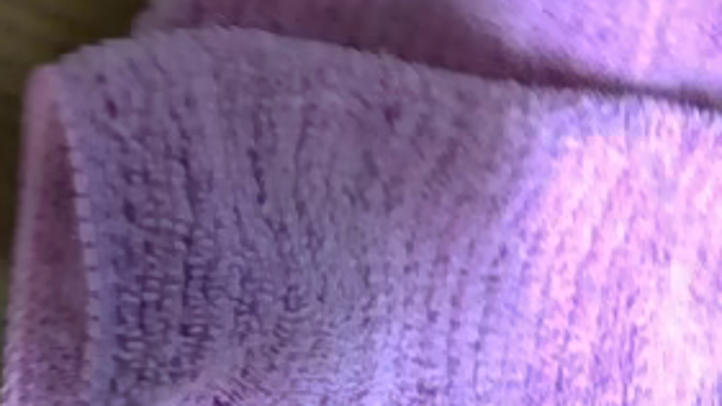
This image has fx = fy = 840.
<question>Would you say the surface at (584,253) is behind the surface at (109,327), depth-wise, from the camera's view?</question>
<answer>Yes</answer>
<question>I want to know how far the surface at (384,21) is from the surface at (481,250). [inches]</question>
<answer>1.7 inches</answer>
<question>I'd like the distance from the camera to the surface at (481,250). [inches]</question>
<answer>5.9 inches</answer>
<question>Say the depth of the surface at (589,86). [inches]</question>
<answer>6.9 inches</answer>
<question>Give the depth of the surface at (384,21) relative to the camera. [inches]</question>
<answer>5.9 inches</answer>
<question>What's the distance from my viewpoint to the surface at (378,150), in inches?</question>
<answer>5.2 inches</answer>
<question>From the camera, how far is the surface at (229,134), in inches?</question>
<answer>4.5 inches</answer>
